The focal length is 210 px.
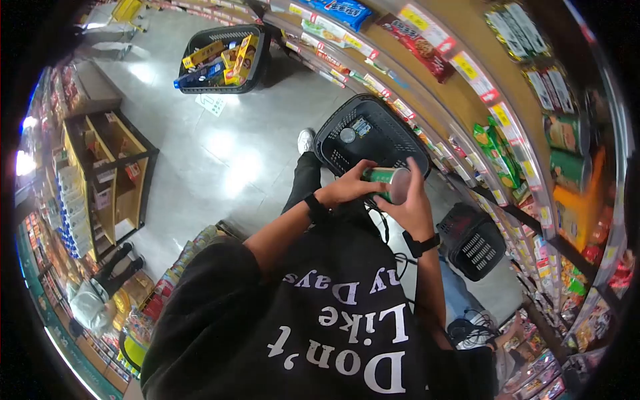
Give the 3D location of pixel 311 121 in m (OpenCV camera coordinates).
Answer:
(-0.110, -0.540, 1.269)

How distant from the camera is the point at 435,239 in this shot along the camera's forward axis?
375 mm

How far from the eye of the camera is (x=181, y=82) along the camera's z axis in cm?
74.1

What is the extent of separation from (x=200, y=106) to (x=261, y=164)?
0.732 m

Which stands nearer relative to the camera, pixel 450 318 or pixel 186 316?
pixel 186 316

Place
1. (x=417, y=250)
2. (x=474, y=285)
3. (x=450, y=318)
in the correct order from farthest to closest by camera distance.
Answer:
(x=474, y=285)
(x=450, y=318)
(x=417, y=250)

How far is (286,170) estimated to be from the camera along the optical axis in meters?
1.355

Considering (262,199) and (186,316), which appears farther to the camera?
(262,199)

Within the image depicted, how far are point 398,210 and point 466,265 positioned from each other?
134.6 cm

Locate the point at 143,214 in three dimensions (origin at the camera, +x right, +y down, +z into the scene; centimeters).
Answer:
(-196.1, 11.1, 150.9)

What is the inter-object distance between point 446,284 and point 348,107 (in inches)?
48.76

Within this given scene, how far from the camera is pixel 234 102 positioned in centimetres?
118.6

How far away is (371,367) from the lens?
0.558ft

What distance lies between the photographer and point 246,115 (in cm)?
122.7

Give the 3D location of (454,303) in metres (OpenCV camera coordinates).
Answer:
(0.805, 0.632, 1.007)

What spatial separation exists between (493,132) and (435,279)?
419mm

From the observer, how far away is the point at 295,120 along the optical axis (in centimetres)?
125.3

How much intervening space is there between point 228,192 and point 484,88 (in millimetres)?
1611

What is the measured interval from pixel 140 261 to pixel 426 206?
311.5cm

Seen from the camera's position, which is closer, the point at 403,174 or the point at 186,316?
the point at 186,316

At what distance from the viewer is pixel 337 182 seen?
1.396 ft

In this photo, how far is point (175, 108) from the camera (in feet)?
4.169

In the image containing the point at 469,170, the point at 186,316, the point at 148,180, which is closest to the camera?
the point at 186,316
